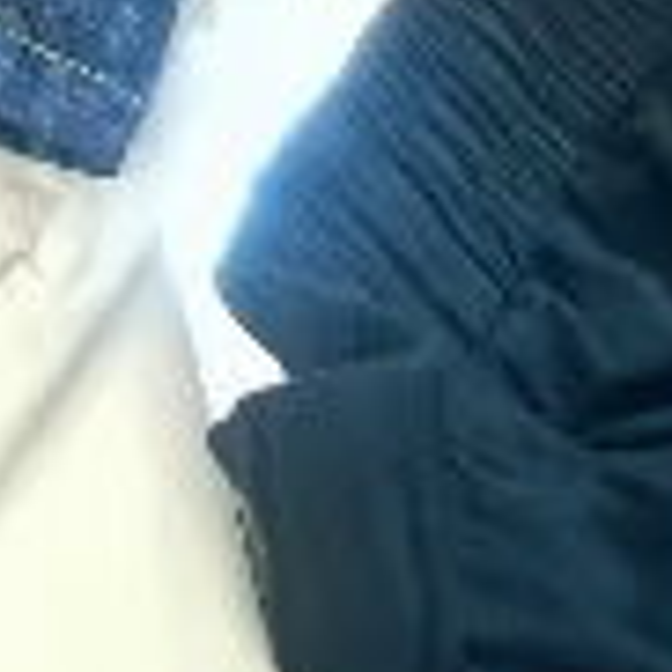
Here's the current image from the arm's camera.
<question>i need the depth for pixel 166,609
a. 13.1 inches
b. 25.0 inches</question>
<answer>a.</answer>
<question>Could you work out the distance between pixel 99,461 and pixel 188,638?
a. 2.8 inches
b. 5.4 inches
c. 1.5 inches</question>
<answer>c.</answer>
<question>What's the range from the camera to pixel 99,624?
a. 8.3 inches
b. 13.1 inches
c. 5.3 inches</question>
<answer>b.</answer>
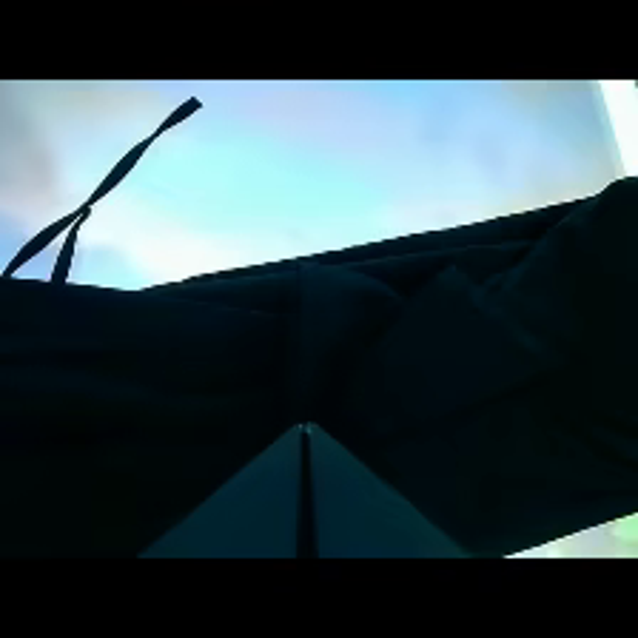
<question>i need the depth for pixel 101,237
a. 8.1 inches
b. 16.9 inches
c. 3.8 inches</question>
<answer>b.</answer>
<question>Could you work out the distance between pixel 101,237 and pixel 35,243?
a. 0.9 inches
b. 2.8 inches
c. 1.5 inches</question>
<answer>c.</answer>
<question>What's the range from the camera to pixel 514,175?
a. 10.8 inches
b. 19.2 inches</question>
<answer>b.</answer>
